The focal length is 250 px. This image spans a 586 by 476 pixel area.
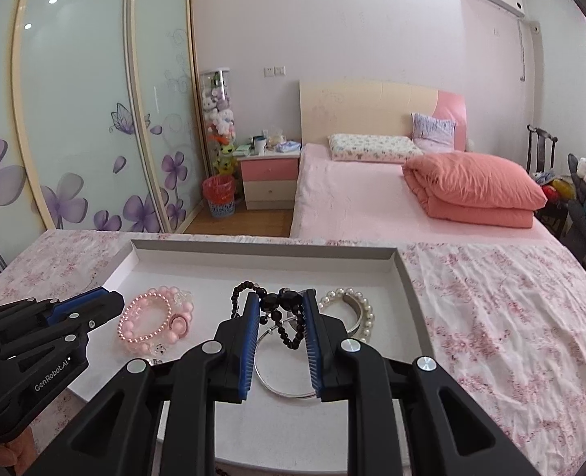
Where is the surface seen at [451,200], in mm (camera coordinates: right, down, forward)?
(649, -151, 871)

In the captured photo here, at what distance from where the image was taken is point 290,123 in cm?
194.7

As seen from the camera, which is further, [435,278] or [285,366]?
[435,278]

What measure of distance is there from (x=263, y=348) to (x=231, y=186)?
5.891ft

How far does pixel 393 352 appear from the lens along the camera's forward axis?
0.180 m

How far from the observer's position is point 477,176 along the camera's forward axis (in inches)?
32.86

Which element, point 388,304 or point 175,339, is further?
point 388,304

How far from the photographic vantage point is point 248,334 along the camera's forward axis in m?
0.082

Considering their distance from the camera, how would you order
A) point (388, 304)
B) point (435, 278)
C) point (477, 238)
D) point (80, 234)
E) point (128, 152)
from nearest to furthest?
point (388, 304)
point (435, 278)
point (80, 234)
point (477, 238)
point (128, 152)

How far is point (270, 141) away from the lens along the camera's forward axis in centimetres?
188.4

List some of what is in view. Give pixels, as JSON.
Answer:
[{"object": "black bead strand", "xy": [282, 317]}, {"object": "white pearl bracelet", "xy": [363, 309]}]

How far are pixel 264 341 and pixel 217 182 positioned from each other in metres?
1.882

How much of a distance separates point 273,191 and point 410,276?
5.747 feet

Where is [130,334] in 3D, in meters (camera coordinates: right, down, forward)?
(-0.146, 0.088, 0.181)

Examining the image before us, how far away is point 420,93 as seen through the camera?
5.353 ft

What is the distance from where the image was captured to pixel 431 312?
8.39 inches

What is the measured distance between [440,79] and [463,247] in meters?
2.151

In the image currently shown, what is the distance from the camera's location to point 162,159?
145.2cm
